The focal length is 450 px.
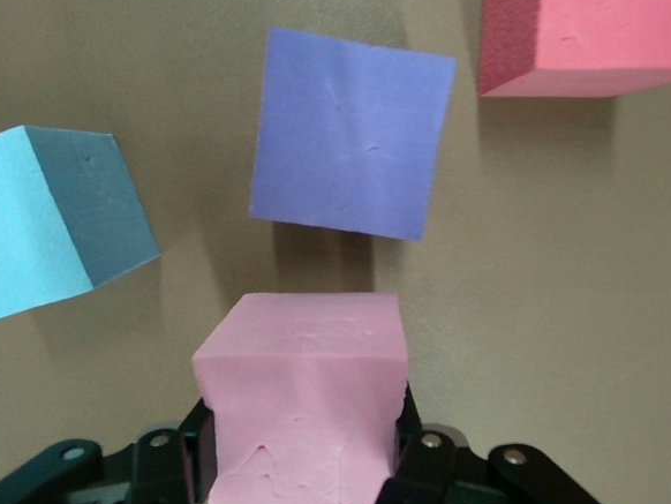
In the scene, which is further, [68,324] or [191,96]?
[68,324]

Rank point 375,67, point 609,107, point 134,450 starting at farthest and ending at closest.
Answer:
1. point 609,107
2. point 375,67
3. point 134,450

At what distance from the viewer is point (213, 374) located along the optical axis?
126 mm

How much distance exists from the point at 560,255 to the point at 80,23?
0.243 meters

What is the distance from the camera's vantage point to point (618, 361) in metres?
0.223

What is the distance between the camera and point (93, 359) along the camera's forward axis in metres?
0.225

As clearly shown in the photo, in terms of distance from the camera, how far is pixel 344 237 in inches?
8.33

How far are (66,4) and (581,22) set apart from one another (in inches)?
8.08

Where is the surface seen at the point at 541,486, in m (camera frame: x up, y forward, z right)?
(-0.051, 0.097, 0.045)

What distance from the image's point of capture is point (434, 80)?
140mm

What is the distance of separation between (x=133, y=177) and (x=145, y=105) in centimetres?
3.3

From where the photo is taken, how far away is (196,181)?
8.16 inches

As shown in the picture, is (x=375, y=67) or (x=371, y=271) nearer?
(x=375, y=67)

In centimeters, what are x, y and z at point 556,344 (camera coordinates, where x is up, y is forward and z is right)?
(-4.6, 22.1, 11.0)

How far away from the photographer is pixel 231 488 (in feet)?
0.448

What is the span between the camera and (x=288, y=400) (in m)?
0.127

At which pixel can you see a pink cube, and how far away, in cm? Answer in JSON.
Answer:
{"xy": [303, 411], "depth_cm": 12.8}

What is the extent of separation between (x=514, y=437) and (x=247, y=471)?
0.515ft
